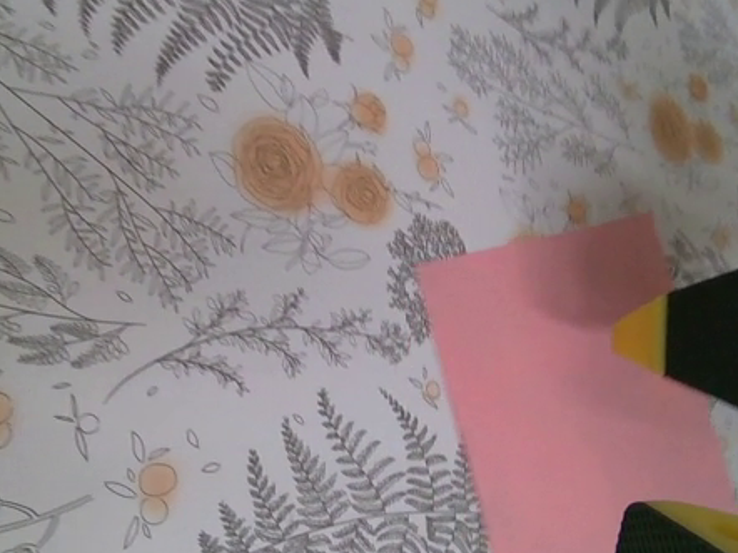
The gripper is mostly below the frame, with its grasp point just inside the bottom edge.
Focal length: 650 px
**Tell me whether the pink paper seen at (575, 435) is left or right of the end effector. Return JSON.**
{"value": "right"}

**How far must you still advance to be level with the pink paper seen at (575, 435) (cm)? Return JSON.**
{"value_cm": 18.9}

